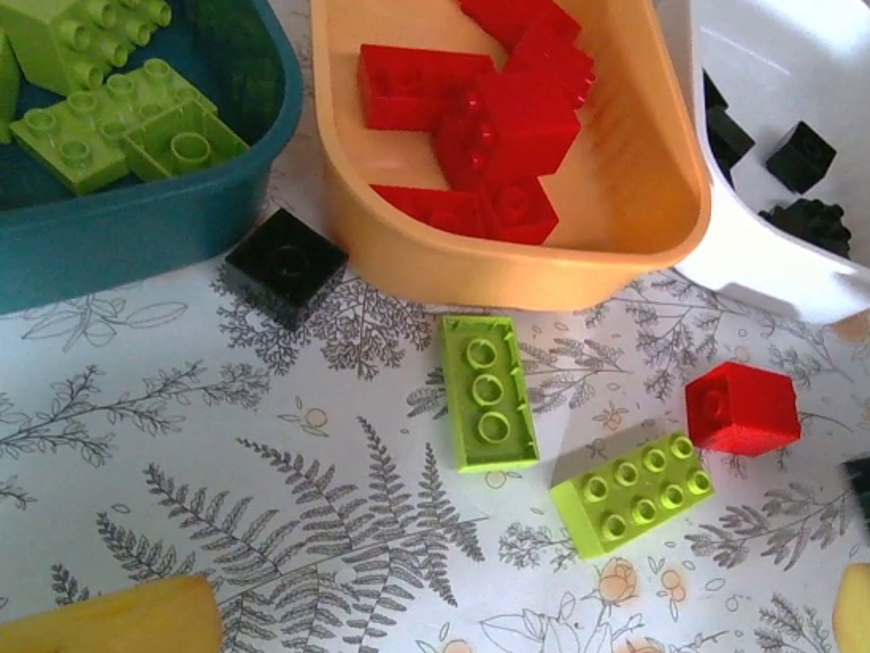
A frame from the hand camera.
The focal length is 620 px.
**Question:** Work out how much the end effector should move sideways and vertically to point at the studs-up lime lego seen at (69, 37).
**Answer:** left: 6 in; up: 3 in

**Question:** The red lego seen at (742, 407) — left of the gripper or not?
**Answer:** nope

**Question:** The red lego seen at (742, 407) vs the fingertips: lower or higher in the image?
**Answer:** higher

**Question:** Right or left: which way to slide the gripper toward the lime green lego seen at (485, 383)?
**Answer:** left

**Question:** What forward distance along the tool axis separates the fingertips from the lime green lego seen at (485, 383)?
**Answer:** 6 in

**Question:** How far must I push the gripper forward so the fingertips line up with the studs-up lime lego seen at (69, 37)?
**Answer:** 7 in

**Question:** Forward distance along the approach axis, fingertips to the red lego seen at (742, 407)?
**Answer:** 7 in

